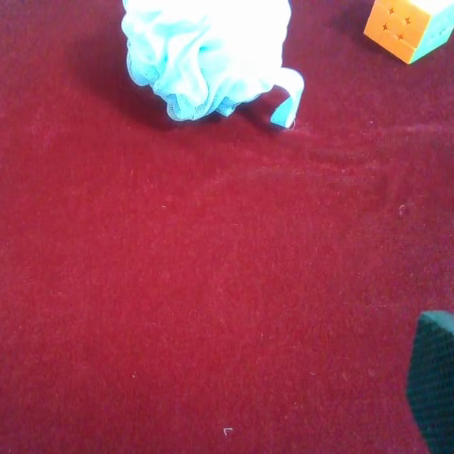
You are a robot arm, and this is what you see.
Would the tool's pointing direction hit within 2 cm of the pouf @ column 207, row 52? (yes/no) no
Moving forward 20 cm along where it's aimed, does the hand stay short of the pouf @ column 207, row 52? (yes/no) yes
